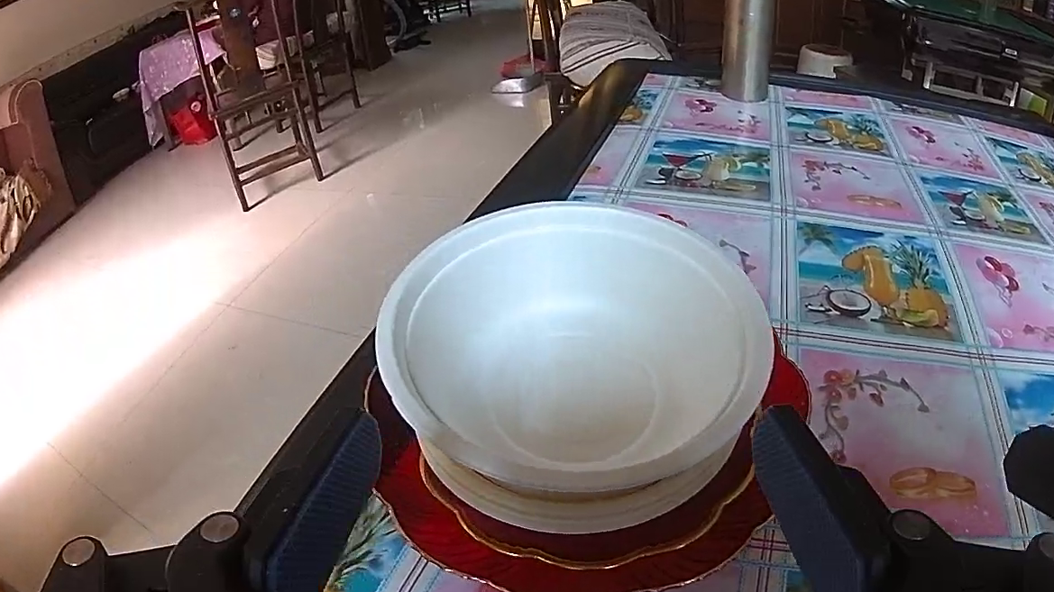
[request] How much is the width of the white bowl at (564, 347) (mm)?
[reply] Approx. 149 millimeters.
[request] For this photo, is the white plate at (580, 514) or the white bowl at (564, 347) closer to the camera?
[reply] The white plate.
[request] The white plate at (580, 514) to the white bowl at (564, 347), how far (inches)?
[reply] Approx. 3.8 inches.
